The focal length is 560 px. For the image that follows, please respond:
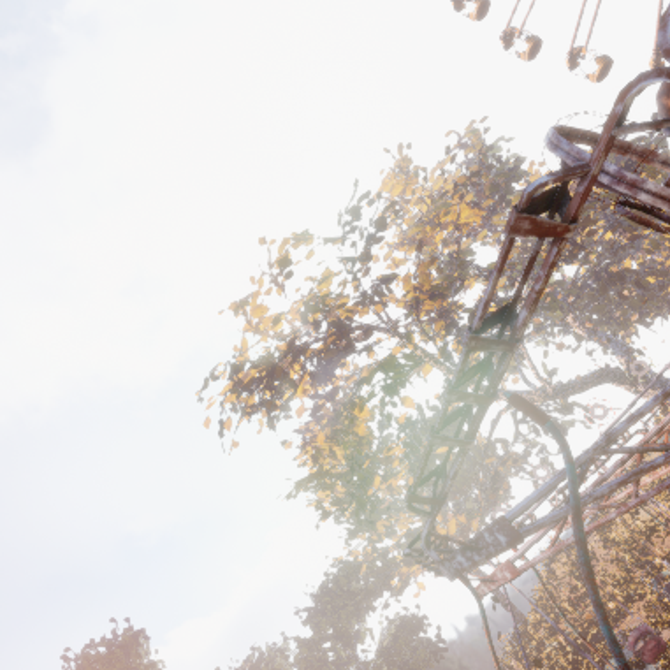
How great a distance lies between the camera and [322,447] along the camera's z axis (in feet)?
196

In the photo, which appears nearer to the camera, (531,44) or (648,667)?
(648,667)

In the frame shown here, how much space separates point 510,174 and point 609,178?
156 feet

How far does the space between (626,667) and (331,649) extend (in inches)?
2342

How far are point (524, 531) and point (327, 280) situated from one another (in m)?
27.9

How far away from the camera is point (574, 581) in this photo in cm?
3473

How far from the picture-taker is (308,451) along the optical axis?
59097 mm

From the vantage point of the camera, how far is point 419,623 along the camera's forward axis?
54.4 meters

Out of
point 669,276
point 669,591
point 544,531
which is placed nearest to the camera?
point 544,531

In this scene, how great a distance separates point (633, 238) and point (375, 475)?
27.0 meters

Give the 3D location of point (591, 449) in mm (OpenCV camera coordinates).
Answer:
(1525, 699, 3477)

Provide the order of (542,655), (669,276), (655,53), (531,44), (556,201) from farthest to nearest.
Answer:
(669,276), (531,44), (655,53), (542,655), (556,201)

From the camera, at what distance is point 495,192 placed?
47.7 m

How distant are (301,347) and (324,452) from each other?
29.9 meters

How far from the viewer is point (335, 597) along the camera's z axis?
182 ft

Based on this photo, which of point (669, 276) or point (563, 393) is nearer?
point (563, 393)

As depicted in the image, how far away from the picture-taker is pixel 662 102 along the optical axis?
2193mm

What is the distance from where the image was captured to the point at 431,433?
8.24 ft

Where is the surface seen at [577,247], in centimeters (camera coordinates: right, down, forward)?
(1657, -594, 4071)

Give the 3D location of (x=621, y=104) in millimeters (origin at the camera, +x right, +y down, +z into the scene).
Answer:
(742, -598, 1569)

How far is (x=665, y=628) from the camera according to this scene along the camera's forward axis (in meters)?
22.8

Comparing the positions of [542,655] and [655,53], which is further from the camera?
[655,53]

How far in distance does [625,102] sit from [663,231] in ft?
3.00
